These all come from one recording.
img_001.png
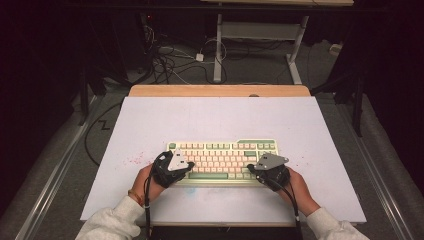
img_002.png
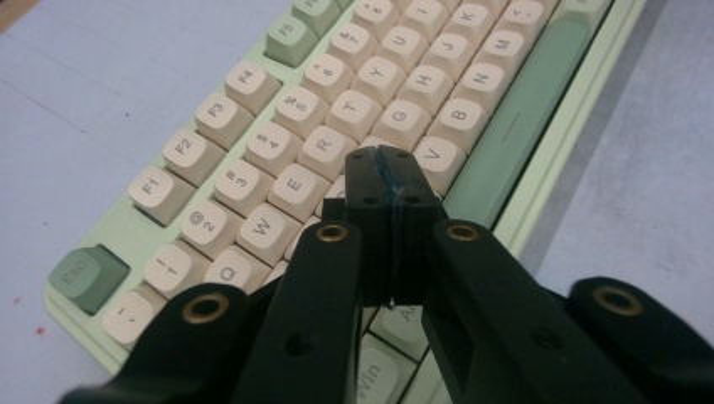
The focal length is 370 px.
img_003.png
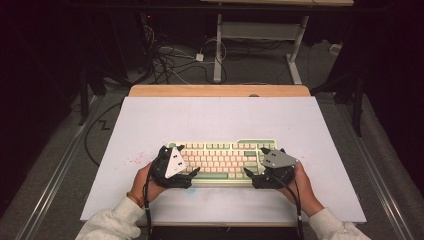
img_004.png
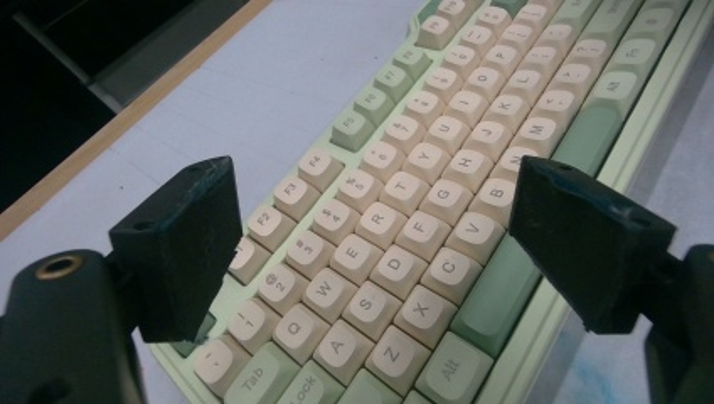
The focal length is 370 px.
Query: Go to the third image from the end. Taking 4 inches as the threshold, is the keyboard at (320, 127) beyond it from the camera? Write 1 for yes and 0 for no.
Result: 1
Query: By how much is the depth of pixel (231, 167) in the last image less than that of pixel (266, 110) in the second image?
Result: 2.0 inches
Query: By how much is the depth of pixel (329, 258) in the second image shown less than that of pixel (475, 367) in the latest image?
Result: 1.8 inches
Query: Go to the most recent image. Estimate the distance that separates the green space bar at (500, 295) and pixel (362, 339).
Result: 2.1 inches
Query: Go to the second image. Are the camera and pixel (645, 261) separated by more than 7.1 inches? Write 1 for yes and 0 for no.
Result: 0
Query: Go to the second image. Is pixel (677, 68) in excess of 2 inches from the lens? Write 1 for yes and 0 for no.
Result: 1
